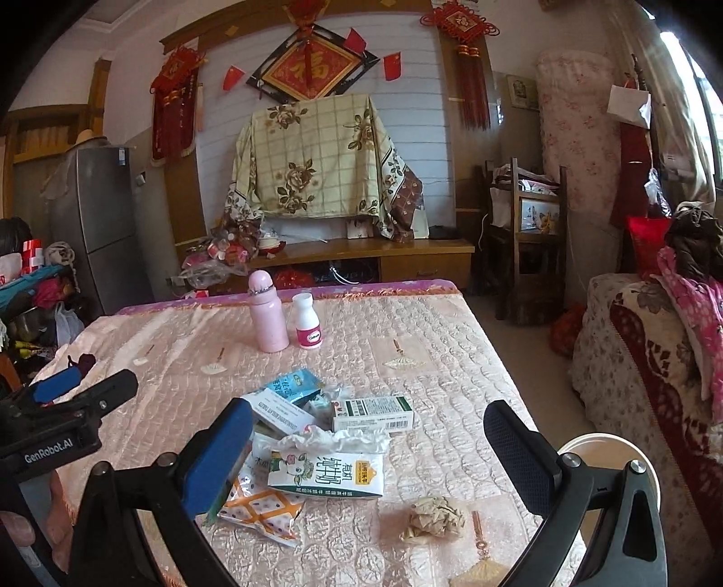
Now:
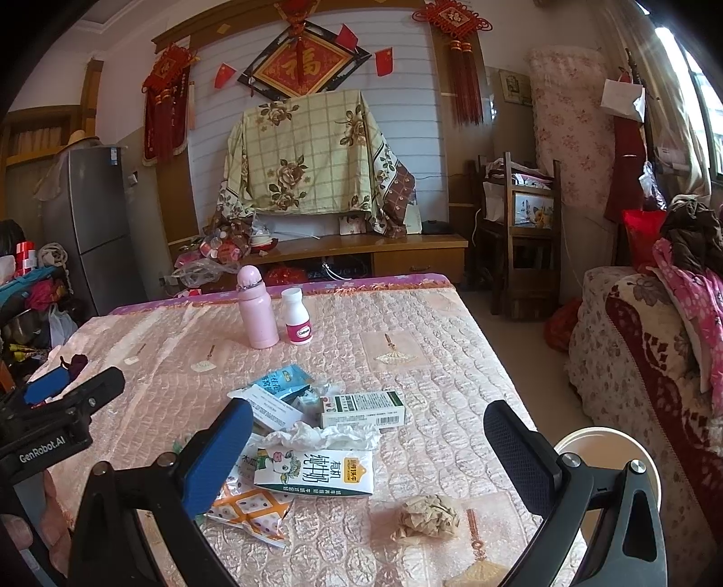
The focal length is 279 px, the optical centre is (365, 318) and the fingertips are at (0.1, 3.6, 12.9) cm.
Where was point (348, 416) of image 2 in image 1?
[358, 421]
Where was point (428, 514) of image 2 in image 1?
[435, 515]
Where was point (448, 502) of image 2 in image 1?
[455, 504]
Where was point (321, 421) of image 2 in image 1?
[333, 425]
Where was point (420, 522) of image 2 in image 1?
[427, 523]
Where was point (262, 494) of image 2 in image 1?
[274, 495]
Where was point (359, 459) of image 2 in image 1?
[370, 462]
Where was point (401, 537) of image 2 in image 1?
[409, 537]
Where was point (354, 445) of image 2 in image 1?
[364, 449]
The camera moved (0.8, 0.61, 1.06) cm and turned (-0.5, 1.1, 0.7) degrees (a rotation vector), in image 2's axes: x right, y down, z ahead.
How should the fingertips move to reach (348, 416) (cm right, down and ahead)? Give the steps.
Same point in image 1: (358, 421)
Lens distortion: small
With the camera's turn undone = (358, 421) rotated by (0.5, -1.1, -0.7) degrees = (354, 418)
Shift in x = 354 - 348 = 6 px, too small to triangulate
Depth ≈ 31.7 cm
Right of the camera ≈ -2.1 cm
Down from the camera ≈ 11.8 cm
Offset = (right, down, depth) - fingertips = (-2.1, 11.8, 31.7) - (0.1, 3.6, 12.9) = (-2.2, 8.2, 18.8) cm
Would the fingertips close on that exact spot? no
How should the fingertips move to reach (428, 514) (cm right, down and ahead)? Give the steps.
Same point in image 1: (435, 515)
Lens distortion: too large to triangulate
Depth ≈ 19.6 cm
Right of the camera ≈ 5.5 cm
Down from the camera ≈ 17.3 cm
Offset = (right, down, depth) - fingertips = (5.5, 17.3, 19.6) - (0.1, 3.6, 12.9) = (5.4, 13.7, 6.7) cm
Would the fingertips close on that exact spot? no
